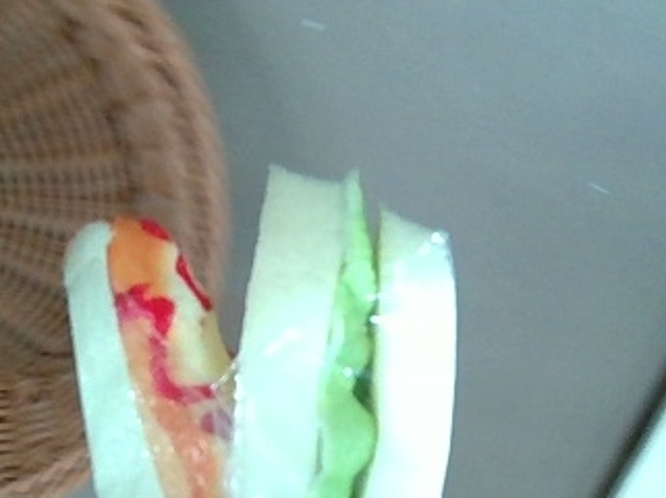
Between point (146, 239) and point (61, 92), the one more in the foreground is point (146, 239).
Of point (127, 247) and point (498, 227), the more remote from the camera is point (498, 227).
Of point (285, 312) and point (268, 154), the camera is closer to point (285, 312).
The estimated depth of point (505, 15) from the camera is 0.336 meters.
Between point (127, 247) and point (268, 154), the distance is 0.236 meters.
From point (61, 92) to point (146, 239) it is 0.220 meters.
